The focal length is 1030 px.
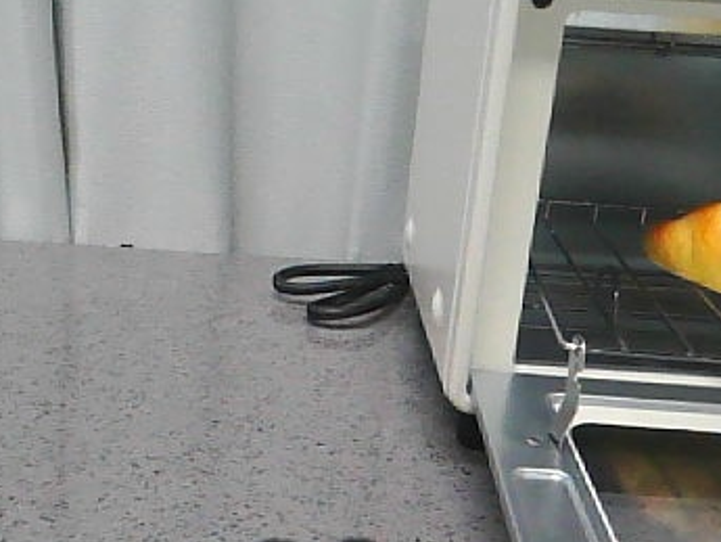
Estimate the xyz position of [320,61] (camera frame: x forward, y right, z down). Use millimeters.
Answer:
(657, -25, -132)

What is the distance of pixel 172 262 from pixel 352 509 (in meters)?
0.31

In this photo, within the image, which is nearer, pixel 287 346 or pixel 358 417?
pixel 358 417

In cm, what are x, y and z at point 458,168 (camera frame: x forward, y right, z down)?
(42.7, 4.0, -4.2)

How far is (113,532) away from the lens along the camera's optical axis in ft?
1.19

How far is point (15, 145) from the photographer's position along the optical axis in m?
0.66

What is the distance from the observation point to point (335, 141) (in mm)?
674

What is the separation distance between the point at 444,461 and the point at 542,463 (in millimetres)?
82

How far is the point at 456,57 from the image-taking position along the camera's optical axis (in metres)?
0.45

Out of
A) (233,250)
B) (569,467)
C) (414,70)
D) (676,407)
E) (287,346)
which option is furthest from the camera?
(233,250)

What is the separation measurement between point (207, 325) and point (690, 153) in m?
0.28

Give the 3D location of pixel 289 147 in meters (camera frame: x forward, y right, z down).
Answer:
(0.675, -0.047, -0.080)

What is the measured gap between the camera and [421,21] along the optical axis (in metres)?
0.64

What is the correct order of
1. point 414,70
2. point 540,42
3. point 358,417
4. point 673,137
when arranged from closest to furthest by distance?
point 540,42
point 358,417
point 673,137
point 414,70

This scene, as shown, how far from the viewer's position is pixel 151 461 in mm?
414

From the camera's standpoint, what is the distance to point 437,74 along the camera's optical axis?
0.51 m

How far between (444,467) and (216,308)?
8.14 inches

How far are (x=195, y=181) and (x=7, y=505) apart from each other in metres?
0.33

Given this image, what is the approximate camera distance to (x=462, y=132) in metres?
0.43

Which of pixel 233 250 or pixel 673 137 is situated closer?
pixel 673 137

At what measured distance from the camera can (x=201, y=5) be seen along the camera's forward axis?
637 millimetres

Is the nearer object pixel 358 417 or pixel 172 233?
pixel 358 417

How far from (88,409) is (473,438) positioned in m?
0.17
